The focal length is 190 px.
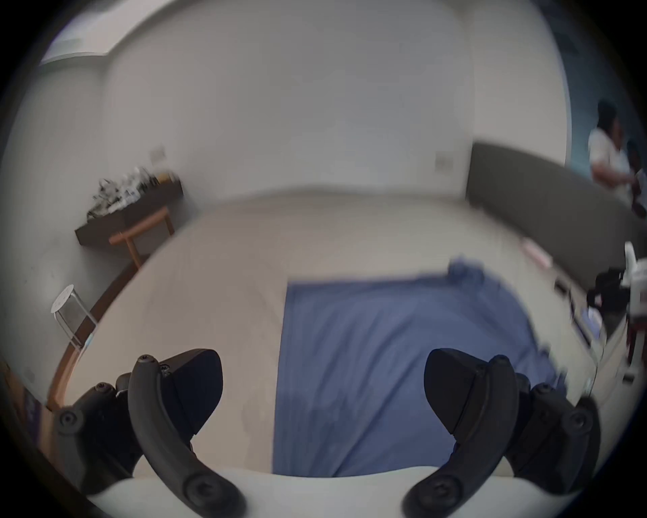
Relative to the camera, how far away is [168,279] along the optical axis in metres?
0.56

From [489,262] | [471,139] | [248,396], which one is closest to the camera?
[248,396]

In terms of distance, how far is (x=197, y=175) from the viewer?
1.15 metres

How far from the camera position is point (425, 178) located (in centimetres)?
120.8

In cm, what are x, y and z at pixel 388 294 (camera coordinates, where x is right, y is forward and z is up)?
(17.9, 50.2, -9.7)

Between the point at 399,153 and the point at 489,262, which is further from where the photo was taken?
the point at 399,153

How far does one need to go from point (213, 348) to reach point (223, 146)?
1.28 m

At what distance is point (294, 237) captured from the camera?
0.80 metres

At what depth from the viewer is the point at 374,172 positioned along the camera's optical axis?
1.20 meters

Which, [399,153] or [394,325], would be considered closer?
[394,325]

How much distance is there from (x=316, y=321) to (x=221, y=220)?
929 mm

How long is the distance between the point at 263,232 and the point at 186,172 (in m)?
0.97

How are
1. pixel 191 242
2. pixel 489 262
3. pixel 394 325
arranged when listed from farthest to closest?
pixel 191 242 → pixel 489 262 → pixel 394 325

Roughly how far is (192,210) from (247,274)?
1167mm

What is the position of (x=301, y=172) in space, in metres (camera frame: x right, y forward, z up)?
(-0.145, 1.194, 0.580)

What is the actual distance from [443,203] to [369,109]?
0.90m

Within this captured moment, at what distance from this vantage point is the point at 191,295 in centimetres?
49.6

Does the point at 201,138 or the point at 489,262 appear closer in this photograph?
the point at 489,262

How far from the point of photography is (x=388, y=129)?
3.399ft

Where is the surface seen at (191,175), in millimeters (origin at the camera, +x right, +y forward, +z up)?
(-996, 1137, 633)

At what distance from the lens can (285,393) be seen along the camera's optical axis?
0.28m

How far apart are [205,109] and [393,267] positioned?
1.52 meters

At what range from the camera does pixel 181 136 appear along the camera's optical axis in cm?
96.4
